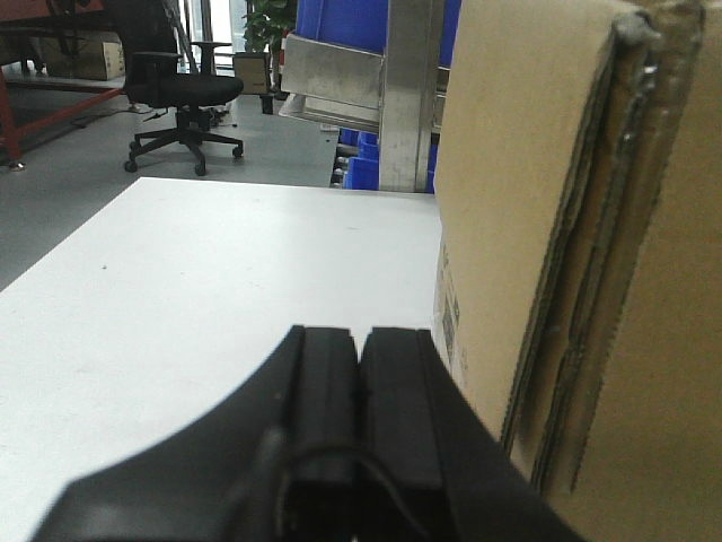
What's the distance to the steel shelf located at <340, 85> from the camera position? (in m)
Estimated at 0.725 m.

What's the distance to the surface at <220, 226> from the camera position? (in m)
Estimated at 0.618 m.

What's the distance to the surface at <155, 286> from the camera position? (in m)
Estimated at 0.497 m.

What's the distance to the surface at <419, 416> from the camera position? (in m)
Estimated at 0.081 m.

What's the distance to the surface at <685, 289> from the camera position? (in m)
Estimated at 0.115 m.

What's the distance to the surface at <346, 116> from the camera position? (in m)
Estimated at 0.763 m.

